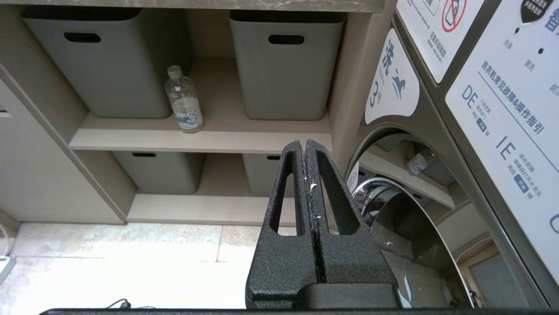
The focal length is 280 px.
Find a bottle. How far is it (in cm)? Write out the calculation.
Pixel: (179, 85)
Edges: (171, 65), (195, 131)
Span in the image = sqrt((195 - 171)^2 + (131 - 65)^2) = 70 px
Real span: about 19.3 cm
Depth = focal length * real span / span in the image = 280 * 19.3 / 70 = 77.2 cm
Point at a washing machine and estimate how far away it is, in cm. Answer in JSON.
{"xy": [449, 95], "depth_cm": 24.1}
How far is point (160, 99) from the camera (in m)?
0.79
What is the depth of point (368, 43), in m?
0.48
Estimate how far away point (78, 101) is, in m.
0.81
